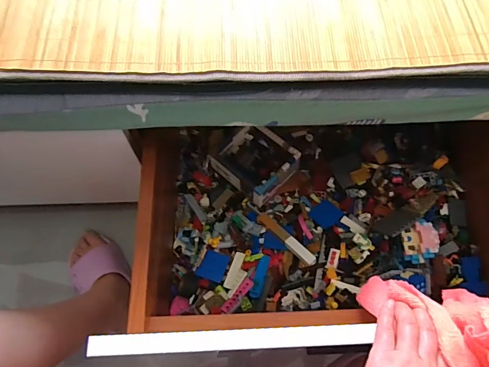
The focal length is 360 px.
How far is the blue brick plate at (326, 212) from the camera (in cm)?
66.4
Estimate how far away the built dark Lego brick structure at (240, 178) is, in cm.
69.0
